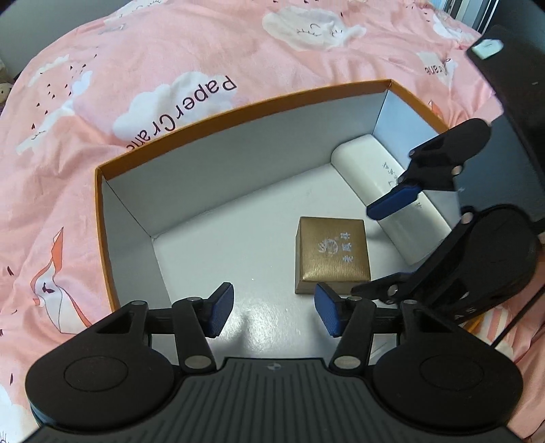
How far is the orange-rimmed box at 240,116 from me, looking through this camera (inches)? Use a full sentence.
The range from the camera to the orange-rimmed box at 240,116 is 7.4 inches.
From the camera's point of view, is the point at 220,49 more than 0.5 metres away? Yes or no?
No.
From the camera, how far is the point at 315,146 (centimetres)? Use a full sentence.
From the viewpoint of this photo, the point at 315,146 is 26.5 centimetres away.
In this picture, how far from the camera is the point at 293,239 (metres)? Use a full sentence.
Seen from the camera, the point at 293,239 lies at a depth of 0.261 metres.
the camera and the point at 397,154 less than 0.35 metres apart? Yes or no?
Yes.
